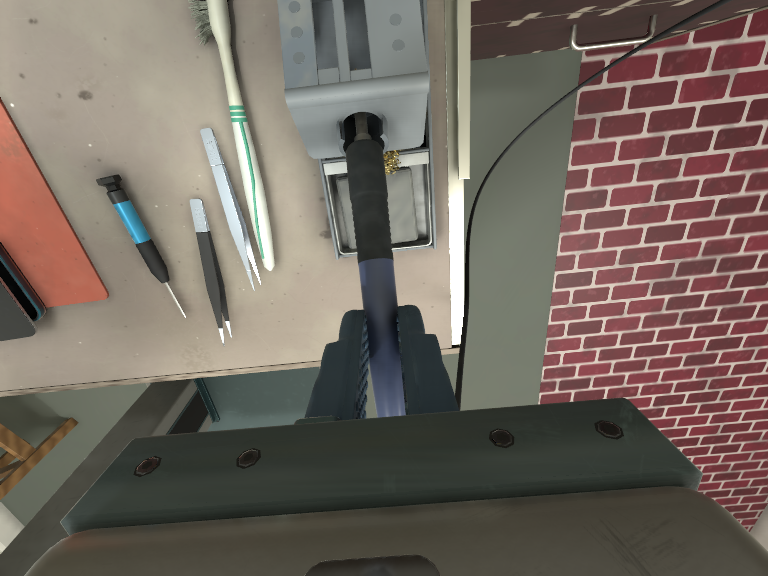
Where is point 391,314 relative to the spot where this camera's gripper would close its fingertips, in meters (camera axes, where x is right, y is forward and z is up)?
(0.004, -0.009, 0.006)

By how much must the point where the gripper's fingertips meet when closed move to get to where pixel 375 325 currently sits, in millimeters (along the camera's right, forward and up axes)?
(-3, -10, 1)

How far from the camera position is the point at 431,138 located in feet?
0.710

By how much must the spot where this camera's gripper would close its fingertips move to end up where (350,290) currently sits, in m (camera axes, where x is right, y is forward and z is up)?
(-0.028, 0.120, 0.016)

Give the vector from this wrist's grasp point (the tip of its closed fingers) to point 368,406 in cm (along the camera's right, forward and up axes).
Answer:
(-5.8, 111.2, -43.2)

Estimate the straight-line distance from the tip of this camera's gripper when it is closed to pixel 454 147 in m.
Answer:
0.148

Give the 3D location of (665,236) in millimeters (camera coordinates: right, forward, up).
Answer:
(838, 998, 153)

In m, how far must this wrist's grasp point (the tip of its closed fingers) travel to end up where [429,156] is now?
0.124

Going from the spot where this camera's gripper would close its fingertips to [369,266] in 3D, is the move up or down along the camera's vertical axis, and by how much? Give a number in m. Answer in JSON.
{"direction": "up", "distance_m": 0.028}

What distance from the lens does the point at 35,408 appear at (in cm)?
125.4

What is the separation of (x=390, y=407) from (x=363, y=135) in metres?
0.133

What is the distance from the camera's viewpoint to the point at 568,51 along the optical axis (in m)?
0.796

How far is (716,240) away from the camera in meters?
1.006

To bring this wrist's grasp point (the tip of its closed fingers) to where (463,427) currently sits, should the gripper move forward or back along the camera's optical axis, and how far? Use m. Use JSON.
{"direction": "back", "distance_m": 0.094}

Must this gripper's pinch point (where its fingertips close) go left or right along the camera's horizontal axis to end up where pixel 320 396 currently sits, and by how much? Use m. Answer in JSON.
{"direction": "left", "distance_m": 0.019}

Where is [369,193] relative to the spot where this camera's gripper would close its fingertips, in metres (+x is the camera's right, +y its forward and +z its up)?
(-0.006, -0.002, 0.064)

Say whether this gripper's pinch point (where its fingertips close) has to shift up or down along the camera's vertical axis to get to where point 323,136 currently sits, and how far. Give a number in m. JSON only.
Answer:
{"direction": "up", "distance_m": 0.100}

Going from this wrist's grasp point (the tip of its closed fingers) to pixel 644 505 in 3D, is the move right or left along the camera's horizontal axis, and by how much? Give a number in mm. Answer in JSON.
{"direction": "right", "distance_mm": 40}

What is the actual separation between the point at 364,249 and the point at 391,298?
2.6 centimetres
